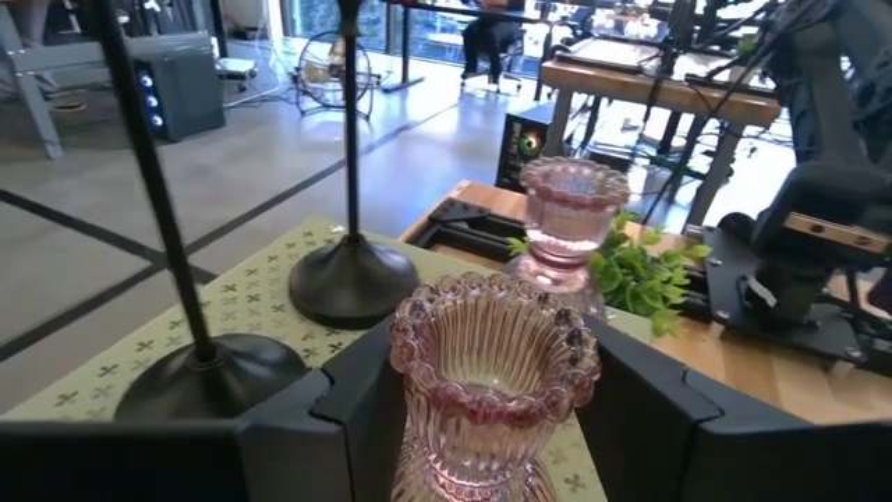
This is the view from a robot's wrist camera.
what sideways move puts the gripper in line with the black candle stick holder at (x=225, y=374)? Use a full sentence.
The sideways correction needed to align the end effector with the black candle stick holder at (x=225, y=374) is 9.1cm left.
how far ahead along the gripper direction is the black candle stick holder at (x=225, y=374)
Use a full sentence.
The forward offset of the black candle stick holder at (x=225, y=374) from the gripper's fingertips along the gripper's pointing direction is 4.1cm.
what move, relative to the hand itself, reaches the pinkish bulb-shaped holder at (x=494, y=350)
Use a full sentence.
Relative to the gripper's fingertips, the pinkish bulb-shaped holder at (x=494, y=350) is positioned 0.0cm right, 0.2cm down and 0.5cm back.
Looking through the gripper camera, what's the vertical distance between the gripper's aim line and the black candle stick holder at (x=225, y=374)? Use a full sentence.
Seen from the wrist camera, the black candle stick holder at (x=225, y=374) sits off the gripper axis vertically, at 4.0cm down.
